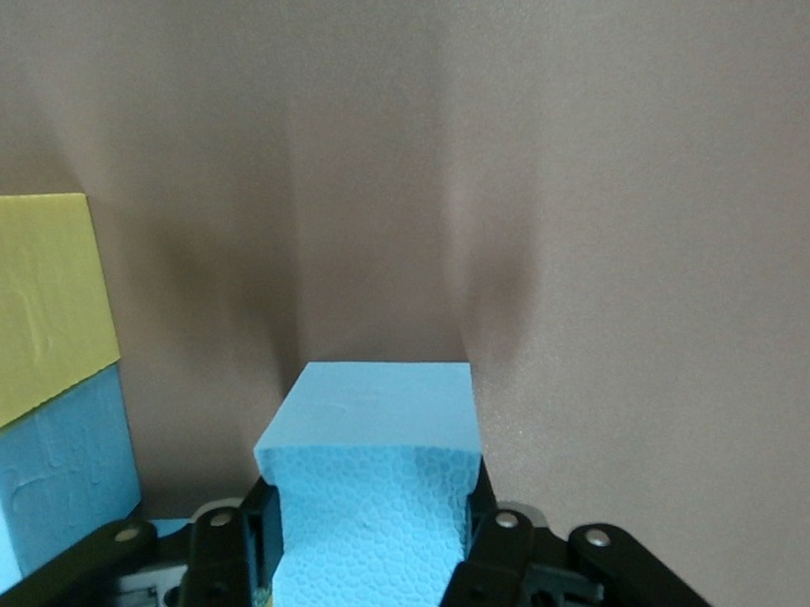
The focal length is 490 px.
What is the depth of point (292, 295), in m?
0.176
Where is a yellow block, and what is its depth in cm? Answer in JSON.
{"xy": [46, 304], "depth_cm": 15.5}
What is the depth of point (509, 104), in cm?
15.6
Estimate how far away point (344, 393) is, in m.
0.156
